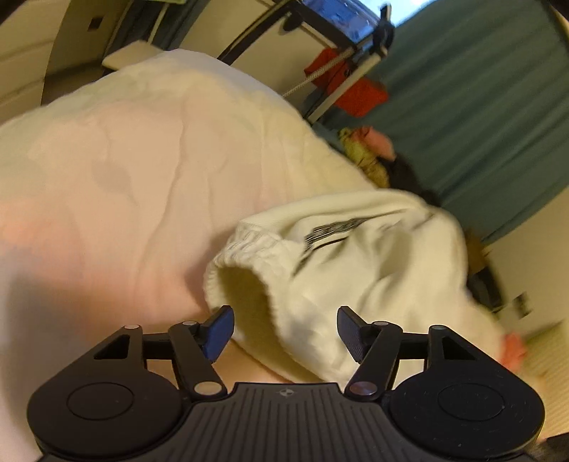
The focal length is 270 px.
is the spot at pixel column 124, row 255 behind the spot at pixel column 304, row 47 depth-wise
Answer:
No
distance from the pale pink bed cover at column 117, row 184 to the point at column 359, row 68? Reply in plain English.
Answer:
The pale pink bed cover at column 117, row 184 and the point at column 359, row 68 are 0.98 m apart.
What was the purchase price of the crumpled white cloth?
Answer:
The price of the cloth cannot be determined from the photograph.
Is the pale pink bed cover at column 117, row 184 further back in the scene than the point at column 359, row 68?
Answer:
No
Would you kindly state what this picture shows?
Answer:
The picture shows a black gripper positioned in front of a rumpled white piece of fabric resting on a pale pinkish surface, with a blurred, cluttered background.
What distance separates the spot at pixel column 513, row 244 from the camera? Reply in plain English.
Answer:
Along the camera's viewing axis, the spot at pixel column 513, row 244 is 1.55 m out.
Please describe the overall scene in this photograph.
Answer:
A crumpled white cloth lies on a broad, pale pinkish surface that appears to be covered in fabric. The black jaws of a gripper are visible along the bottom edge of the image. In the blurred background, there are dark bars, a red item and a grey-green area.
